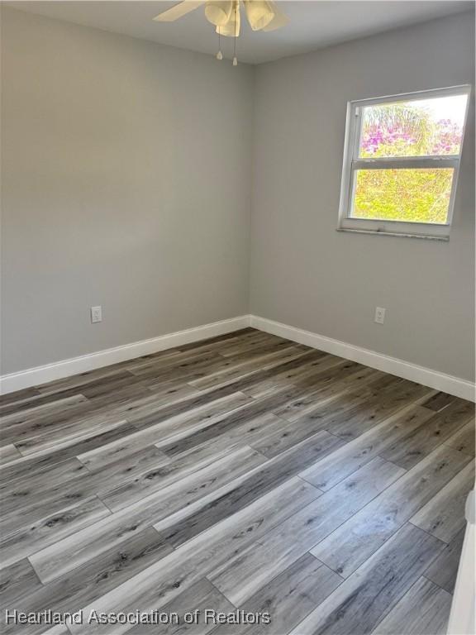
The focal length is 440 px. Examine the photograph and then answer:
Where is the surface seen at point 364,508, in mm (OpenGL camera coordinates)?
(566, -856, -1960)

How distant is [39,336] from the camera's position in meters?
3.00

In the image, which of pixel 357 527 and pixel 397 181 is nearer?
pixel 357 527

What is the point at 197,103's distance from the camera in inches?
137

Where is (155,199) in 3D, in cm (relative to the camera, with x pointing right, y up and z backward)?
(-64, 92, -341)

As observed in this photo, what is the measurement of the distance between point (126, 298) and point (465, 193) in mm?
2467

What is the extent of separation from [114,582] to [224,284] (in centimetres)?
283

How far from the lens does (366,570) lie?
1641 mm

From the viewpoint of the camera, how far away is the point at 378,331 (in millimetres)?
3334

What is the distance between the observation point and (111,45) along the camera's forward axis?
9.61 ft

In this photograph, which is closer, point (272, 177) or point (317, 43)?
point (317, 43)

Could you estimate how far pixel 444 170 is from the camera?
9.20 ft

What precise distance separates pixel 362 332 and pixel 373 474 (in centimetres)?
145

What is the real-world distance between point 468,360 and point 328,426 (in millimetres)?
1062

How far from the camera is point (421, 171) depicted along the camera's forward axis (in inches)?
115

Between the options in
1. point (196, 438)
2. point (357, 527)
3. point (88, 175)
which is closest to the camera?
point (357, 527)

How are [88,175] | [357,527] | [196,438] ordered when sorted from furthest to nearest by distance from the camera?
[88,175] > [196,438] > [357,527]

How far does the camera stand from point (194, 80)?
342 centimetres

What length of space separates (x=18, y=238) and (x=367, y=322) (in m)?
2.54

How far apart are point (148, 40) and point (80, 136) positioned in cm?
86

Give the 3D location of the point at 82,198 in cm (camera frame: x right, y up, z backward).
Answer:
(-108, 82, -301)
